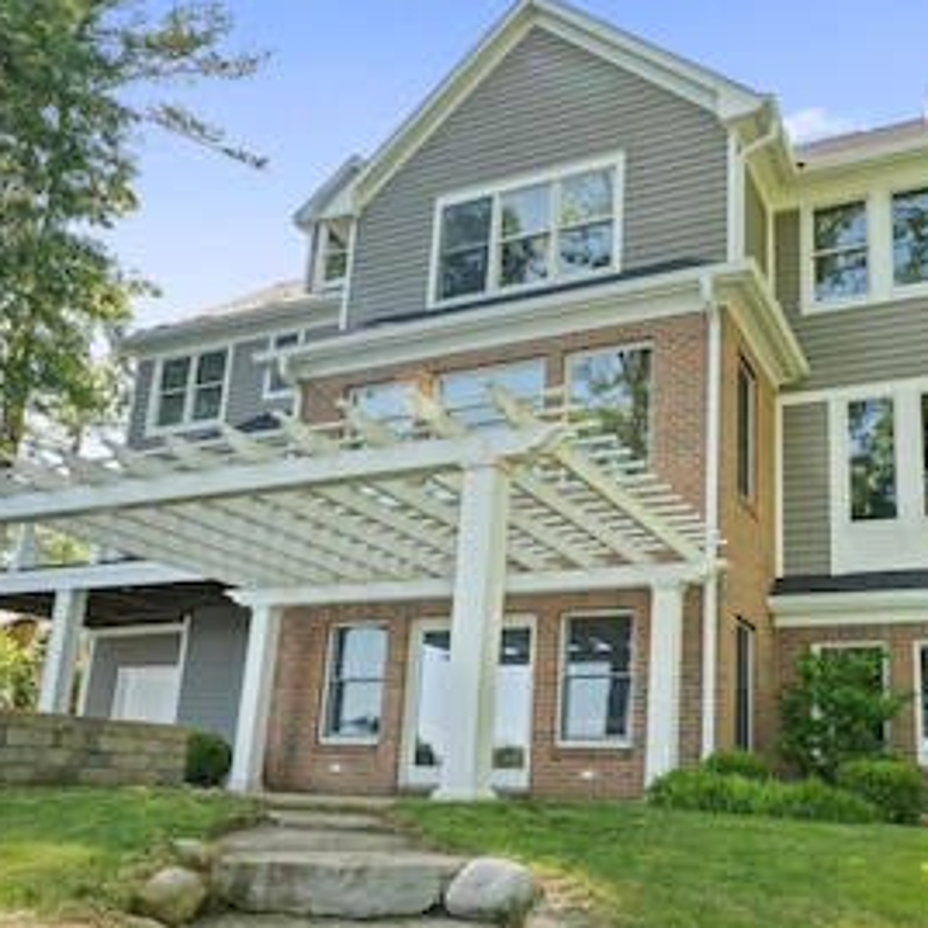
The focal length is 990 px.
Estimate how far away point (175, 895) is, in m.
4.23
